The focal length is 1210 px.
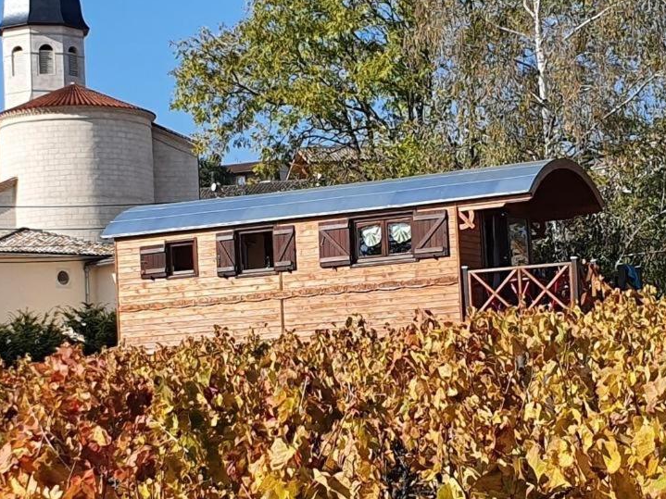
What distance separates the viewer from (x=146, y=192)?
1748 inches

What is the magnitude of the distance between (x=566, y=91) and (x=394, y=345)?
16190 millimetres

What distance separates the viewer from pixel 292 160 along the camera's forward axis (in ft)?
117

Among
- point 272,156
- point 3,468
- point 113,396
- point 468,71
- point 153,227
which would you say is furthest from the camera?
point 272,156

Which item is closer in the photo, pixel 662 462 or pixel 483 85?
pixel 662 462

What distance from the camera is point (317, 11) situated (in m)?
35.5

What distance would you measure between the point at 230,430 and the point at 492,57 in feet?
69.8

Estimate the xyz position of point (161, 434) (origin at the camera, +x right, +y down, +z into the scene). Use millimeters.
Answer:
(-904, 977, 6351)

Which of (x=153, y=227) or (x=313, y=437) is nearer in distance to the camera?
(x=313, y=437)

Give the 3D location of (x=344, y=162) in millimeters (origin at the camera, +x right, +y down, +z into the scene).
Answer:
(326, -2553, 35493)

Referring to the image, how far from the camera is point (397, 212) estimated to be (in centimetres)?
2003

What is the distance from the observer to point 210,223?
2169 centimetres

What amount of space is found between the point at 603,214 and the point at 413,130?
604cm

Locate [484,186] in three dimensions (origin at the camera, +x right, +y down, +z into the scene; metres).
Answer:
(2.42, -1.00, 19.28)

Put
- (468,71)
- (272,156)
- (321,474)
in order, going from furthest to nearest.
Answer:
(272,156), (468,71), (321,474)

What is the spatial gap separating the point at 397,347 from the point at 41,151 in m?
35.2

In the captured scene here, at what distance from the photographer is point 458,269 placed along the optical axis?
1946cm

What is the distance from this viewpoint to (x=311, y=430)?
6.35m

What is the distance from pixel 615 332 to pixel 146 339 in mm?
14144

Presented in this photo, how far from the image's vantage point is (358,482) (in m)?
4.31

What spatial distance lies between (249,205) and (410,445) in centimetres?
1476

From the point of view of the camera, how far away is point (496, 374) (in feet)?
26.8
